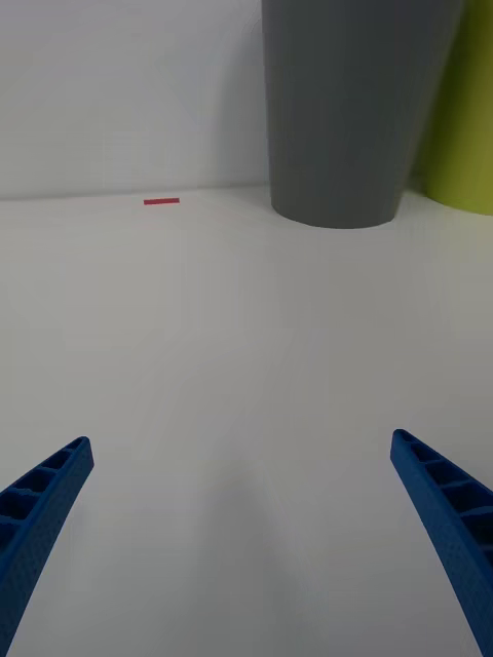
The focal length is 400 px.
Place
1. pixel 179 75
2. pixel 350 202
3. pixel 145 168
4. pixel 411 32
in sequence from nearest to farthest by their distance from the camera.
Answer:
pixel 411 32, pixel 350 202, pixel 179 75, pixel 145 168

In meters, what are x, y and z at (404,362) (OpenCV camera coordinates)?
(0.102, 0.021, 0.258)

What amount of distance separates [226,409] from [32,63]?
18.77 inches

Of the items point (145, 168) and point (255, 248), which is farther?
point (145, 168)

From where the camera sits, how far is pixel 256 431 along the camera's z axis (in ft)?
0.69

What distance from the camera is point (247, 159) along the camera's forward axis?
55.5 centimetres

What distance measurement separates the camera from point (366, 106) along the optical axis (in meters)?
0.37

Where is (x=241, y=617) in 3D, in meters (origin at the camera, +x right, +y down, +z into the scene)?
(-0.001, 0.099, 0.138)

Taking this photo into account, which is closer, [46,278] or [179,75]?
[46,278]

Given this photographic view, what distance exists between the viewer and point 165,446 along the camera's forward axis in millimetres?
203

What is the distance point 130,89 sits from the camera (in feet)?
1.59

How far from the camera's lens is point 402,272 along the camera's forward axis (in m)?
0.36

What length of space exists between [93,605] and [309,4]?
1.415 feet

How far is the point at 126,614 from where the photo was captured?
0.459 ft

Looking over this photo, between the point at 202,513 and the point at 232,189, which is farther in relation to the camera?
the point at 232,189

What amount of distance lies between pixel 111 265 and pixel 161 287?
69 mm

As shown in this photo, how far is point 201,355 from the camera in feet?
0.87

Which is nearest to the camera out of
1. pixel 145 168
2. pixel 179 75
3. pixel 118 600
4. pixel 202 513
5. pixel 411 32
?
pixel 118 600

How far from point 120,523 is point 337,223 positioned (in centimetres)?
37.4

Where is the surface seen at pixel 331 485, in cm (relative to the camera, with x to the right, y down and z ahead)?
(3.9, 7.0, 18.3)

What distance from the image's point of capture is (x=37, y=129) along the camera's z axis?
0.49 m

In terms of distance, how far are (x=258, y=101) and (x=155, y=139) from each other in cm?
14.1
